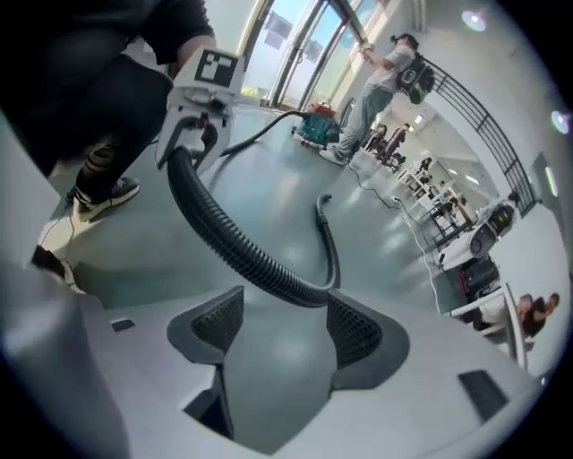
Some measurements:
Compute the depth of the surface at (266,119) in camera coordinates.
Answer:
Roughly 1.43 m.
Along the viewing direction, how far away is the surface at (352,273)?
Answer:
Roughly 0.54 m.
Between the surface at (397,154) and the surface at (280,127), which is further from where the shot was taken?
Answer:
The surface at (397,154).
how far is the surface at (379,194) from the surface at (352,273) in real life
Answer:
Roughly 1.25 m.
Say whether the surface at (404,239) sits closer to the lens than the surface at (335,266) does. Yes or no?
Answer:
No.
Find the depth of the surface at (379,194).
Answer:
Roughly 1.34 m.
Estimate how far the surface at (404,239) lies from the surface at (280,127) in the physical scene.
Answer:
Roughly 1.76 m.
